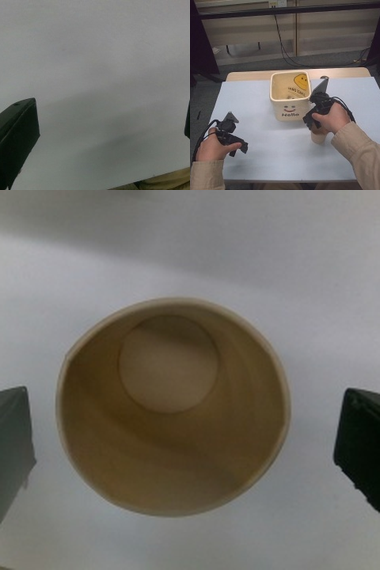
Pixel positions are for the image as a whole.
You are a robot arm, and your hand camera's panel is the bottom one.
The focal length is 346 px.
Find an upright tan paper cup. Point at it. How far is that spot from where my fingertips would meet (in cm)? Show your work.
Where the fingertips would meet: pixel (178, 399), depth ≈ 11.2 cm
Upright tan paper cup: pixel (173, 406), depth ≈ 18.9 cm
Ahead = object depth − fingertip depth = 18.9 − 11.2 = 7.7 cm
Right of the fingertips ≈ 0.3 cm
Down from the fingertips ≈ 0.8 cm
Total distance = √(ahead² + right² + down²) = √(7.7² + 0.3² + 0.8²) = 7.7 cm
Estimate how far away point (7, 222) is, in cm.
17.3
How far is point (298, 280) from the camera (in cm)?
17.5
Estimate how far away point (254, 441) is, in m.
0.124
